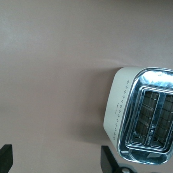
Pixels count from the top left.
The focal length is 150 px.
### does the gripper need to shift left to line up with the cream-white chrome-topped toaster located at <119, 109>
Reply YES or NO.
NO

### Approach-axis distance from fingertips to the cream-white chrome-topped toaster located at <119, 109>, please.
23.9 centimetres

